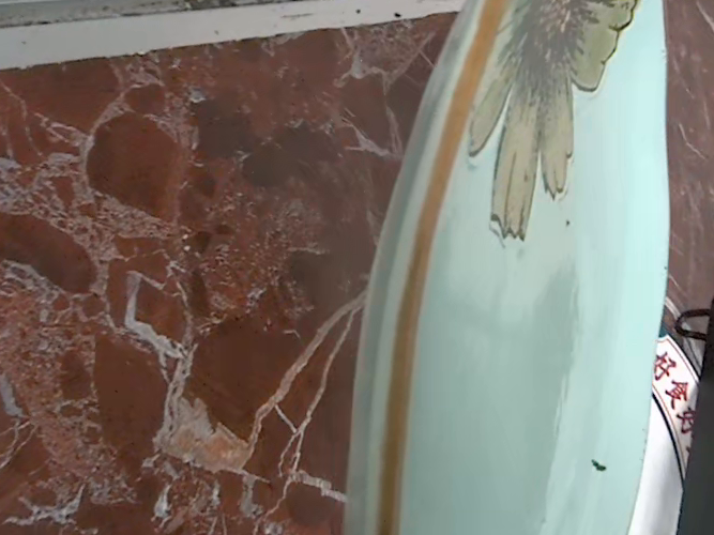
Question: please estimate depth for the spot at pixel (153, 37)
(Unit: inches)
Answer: around 10.6 inches

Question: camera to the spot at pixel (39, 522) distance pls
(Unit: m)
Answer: around 0.232 meters

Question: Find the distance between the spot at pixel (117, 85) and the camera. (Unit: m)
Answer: around 0.259 meters

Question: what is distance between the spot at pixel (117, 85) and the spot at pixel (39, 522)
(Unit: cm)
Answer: around 13.7 centimeters

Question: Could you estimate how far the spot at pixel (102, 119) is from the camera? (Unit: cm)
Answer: around 25.5 centimeters

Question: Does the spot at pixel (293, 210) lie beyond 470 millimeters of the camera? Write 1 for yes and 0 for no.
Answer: 0

